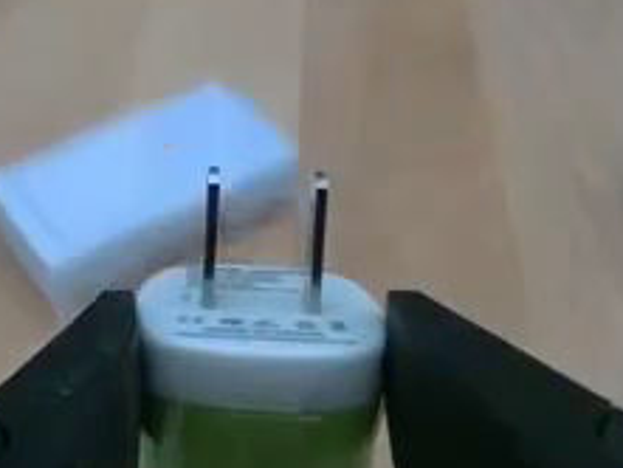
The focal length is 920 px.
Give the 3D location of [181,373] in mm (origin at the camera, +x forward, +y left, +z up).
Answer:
(94, 14, -14)

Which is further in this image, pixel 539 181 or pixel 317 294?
pixel 539 181

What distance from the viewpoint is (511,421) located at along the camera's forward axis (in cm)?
7.7

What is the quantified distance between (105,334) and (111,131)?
4.47 inches

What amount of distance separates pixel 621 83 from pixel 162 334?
18.6 cm

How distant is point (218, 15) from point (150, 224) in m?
0.106

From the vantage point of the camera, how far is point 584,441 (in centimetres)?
7.4

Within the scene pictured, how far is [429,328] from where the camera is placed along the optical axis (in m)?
0.098

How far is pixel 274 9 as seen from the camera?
0.885 feet

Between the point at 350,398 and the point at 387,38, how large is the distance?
17.8cm

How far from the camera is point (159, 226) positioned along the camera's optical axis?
0.595 ft

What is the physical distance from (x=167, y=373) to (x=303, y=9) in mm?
194

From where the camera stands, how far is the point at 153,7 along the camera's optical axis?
10.60 inches

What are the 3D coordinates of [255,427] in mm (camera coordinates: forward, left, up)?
(96, 6, -20)

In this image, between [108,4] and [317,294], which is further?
[108,4]

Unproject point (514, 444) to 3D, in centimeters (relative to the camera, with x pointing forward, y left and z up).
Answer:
(7.6, -1.5, -1.6)

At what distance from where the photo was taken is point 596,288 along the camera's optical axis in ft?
0.633

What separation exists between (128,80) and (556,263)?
11.7 cm

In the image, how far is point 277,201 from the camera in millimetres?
202

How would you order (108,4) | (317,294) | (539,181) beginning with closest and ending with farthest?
1. (317,294)
2. (539,181)
3. (108,4)

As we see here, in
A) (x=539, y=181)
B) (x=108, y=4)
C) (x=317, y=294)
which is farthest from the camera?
(x=108, y=4)

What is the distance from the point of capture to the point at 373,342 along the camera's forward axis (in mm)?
99
